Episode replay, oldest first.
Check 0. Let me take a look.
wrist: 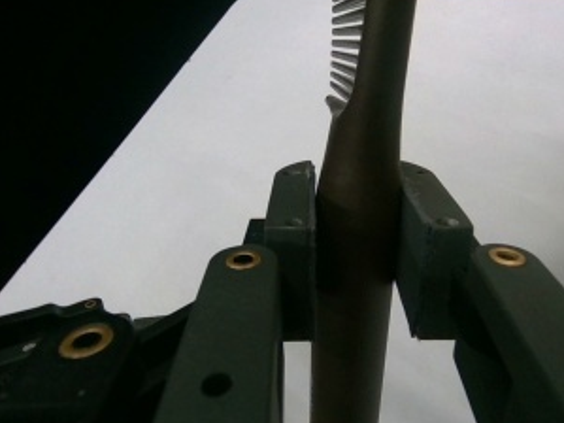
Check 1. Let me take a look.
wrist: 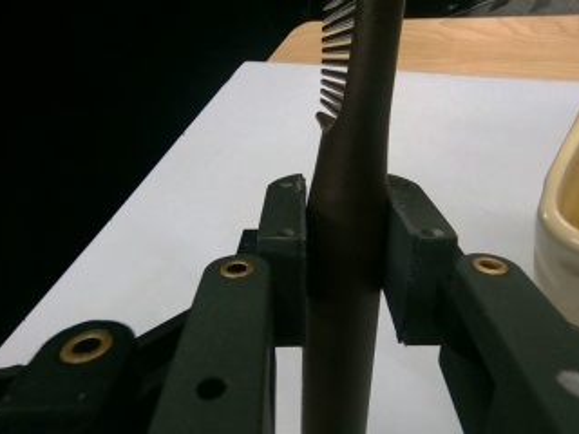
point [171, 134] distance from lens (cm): 112
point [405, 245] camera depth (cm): 8
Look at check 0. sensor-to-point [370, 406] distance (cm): 10
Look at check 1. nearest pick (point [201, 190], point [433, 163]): point [433, 163]
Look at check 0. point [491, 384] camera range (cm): 6
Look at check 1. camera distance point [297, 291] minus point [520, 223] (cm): -15
